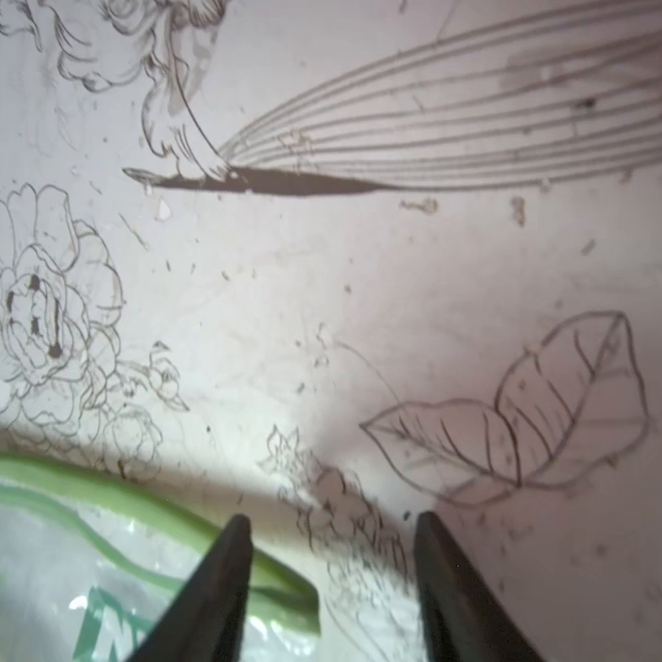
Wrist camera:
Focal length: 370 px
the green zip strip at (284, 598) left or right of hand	Left.
